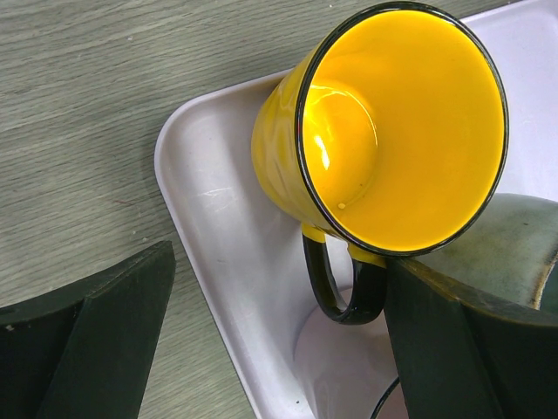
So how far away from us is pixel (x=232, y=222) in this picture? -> ~19.0 cm
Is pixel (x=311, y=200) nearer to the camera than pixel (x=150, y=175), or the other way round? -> pixel (x=311, y=200)
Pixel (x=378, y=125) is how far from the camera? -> ~18.7 cm
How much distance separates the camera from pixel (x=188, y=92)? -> ~17.8 cm
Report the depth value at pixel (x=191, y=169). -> ~18.0 cm
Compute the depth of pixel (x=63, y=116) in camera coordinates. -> ~16.2 cm
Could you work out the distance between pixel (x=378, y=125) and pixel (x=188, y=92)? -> ~10.3 cm
